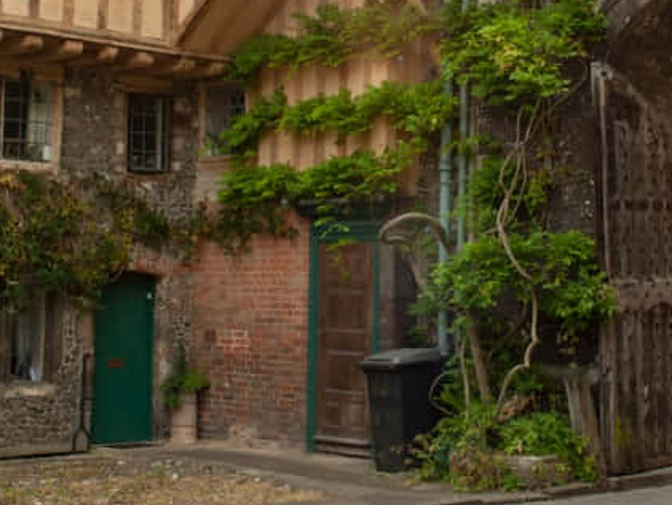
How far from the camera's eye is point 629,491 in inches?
561

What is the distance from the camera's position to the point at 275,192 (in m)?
17.3

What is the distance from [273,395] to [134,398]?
1770mm

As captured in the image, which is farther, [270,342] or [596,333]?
[270,342]

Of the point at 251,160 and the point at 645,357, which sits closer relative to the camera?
the point at 645,357

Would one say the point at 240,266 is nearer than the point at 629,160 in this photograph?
No

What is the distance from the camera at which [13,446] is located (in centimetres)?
1709

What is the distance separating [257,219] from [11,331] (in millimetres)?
2902

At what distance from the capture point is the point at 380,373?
592 inches

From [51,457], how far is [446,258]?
16.2 ft

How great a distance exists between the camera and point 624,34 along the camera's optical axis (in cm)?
1442

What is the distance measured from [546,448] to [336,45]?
4939 mm

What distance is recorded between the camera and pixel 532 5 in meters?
15.2

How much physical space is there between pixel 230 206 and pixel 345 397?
2705mm

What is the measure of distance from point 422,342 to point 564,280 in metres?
2.13

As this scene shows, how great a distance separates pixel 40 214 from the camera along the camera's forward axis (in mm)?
16939

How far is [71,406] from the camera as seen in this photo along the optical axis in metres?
17.6

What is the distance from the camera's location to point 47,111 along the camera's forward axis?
17.4 metres

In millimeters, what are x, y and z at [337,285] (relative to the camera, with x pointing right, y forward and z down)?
(20, 16835, 342)

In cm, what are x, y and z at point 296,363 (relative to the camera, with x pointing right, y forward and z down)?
(-42, 1725, 119)

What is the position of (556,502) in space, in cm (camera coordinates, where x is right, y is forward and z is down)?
(186, 1346, 210)
